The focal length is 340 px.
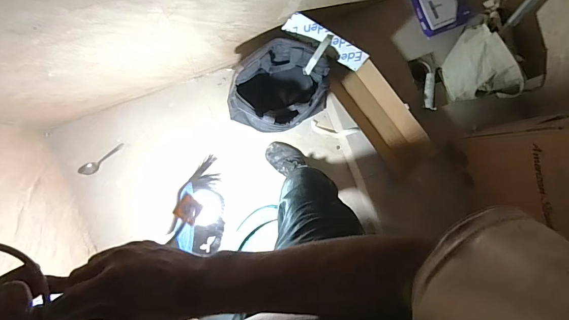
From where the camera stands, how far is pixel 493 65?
3.828ft

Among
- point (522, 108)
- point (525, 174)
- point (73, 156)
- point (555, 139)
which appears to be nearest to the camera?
point (555, 139)

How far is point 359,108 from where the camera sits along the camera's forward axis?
4.083 feet

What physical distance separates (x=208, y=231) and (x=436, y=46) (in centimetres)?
112.8

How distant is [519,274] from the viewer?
0.204 m

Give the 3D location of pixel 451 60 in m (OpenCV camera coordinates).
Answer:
(0.633, -0.376, 1.254)

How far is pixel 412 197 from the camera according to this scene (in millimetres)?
1274

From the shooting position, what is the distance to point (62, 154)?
1166 mm

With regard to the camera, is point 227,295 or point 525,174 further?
point 525,174

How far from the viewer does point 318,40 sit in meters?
1.090

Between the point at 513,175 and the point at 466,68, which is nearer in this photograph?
the point at 513,175

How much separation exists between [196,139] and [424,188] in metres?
0.883

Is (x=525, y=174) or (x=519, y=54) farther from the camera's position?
(x=519, y=54)

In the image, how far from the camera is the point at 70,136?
3.852 ft

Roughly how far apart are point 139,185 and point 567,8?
5.180ft

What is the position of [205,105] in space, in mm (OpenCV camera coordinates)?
(-296, -205, 1265)

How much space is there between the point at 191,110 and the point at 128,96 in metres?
0.217

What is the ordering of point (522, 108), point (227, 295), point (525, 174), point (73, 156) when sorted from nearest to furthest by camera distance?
1. point (227, 295)
2. point (525, 174)
3. point (73, 156)
4. point (522, 108)

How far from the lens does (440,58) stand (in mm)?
1310

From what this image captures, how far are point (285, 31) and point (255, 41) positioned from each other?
13.2cm

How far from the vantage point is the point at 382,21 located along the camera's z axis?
1277 mm

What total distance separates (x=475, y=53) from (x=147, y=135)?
3.990 ft

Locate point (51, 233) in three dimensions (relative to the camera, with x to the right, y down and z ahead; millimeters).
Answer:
(-679, 214, 998)
